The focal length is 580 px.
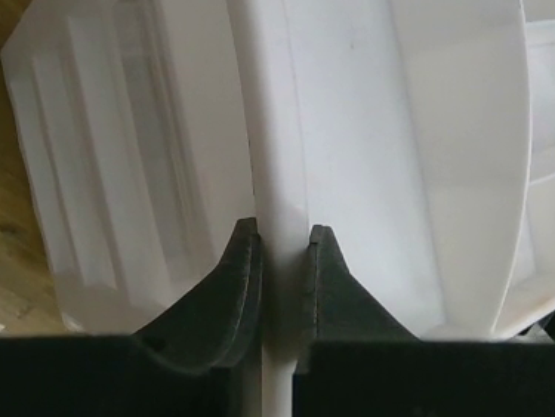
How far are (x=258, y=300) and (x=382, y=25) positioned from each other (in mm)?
175

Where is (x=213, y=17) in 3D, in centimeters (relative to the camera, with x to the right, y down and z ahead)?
(-1.6, -4.7, 14.2)

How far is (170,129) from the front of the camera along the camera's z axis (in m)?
0.178

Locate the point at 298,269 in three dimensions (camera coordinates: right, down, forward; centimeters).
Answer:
(0.4, 1.2, 11.3)

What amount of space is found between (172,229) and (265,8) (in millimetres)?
96

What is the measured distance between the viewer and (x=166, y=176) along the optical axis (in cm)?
19.1

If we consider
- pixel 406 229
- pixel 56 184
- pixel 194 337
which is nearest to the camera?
pixel 194 337

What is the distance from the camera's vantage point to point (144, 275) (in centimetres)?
22.2

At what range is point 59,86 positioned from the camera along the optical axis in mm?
253

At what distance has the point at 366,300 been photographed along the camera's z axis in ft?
0.314

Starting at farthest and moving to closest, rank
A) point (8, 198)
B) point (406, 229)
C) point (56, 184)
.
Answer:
point (8, 198) > point (56, 184) > point (406, 229)

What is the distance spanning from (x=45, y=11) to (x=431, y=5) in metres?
0.161

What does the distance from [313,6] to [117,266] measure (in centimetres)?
13.1

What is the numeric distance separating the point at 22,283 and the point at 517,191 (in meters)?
0.293

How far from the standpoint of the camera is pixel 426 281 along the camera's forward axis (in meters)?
0.256

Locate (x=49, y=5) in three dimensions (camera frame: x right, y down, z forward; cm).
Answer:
(-9.4, -8.4, 23.9)

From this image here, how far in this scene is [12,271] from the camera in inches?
14.21

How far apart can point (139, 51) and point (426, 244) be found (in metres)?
0.148

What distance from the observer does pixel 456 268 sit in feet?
0.823

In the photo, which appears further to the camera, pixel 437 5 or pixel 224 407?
pixel 437 5

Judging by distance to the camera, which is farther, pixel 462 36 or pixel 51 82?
pixel 51 82

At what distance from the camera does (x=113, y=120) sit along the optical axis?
0.218 metres

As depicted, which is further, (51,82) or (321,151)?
(51,82)
